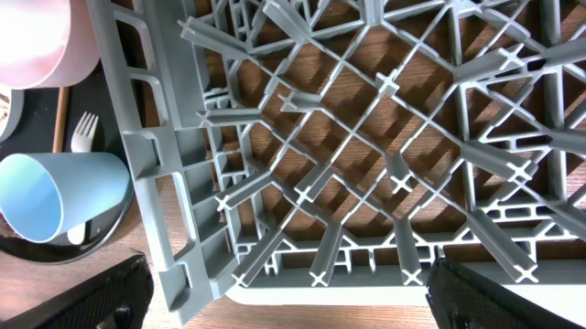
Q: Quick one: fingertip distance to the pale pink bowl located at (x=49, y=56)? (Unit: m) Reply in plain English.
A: The distance separating the pale pink bowl located at (x=49, y=56) from the fingertips is 0.355 metres.
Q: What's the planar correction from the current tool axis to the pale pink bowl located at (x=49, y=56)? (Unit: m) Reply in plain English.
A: Aligning the claw with the pale pink bowl located at (x=49, y=56) in the end effector's frame takes 0.250 metres to the left and 0.047 metres up.
